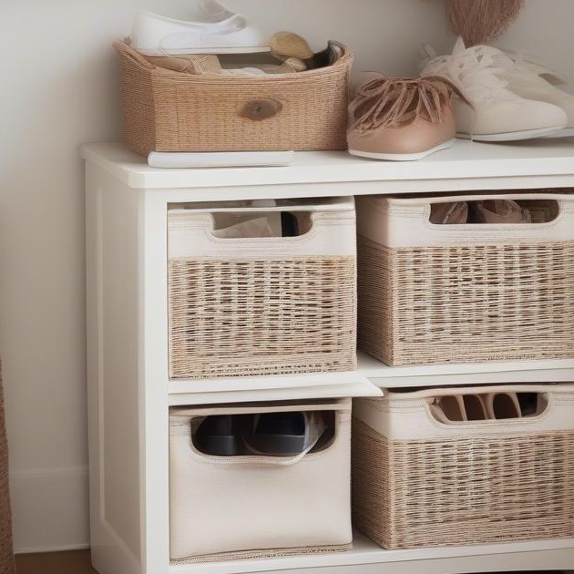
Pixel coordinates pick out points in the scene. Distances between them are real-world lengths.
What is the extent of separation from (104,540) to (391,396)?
652mm

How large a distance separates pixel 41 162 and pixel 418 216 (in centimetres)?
80

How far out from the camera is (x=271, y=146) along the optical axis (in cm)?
385

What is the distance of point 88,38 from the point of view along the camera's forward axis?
432cm

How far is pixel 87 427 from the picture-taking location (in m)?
4.48

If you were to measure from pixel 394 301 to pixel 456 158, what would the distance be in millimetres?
238

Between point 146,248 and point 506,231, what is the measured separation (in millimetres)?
571

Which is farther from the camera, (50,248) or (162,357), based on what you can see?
(50,248)

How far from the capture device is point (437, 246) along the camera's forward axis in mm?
3838

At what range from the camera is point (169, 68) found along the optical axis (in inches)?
154

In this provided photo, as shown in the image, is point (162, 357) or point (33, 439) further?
point (33, 439)

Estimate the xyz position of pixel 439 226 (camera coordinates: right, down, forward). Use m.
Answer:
(0.23, -0.09, 3.83)

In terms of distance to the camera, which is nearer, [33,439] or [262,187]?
[262,187]

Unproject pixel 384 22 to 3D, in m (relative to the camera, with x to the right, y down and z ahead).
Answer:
(0.17, -0.46, 4.54)

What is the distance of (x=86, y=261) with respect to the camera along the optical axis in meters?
4.40

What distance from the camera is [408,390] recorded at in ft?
13.0

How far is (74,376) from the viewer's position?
175 inches

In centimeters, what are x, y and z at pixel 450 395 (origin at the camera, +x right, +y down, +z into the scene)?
(25, 17, 399)

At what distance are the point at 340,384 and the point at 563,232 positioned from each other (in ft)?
1.37

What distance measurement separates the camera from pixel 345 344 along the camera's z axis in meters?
3.83

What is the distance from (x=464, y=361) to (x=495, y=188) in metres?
0.27
